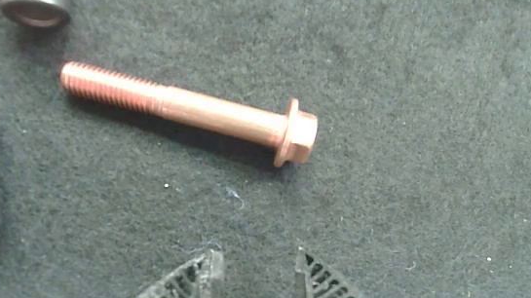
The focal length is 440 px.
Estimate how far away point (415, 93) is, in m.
0.162
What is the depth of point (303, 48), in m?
0.155
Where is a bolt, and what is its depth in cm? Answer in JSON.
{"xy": [192, 112], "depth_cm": 13.9}
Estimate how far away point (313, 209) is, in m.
0.151
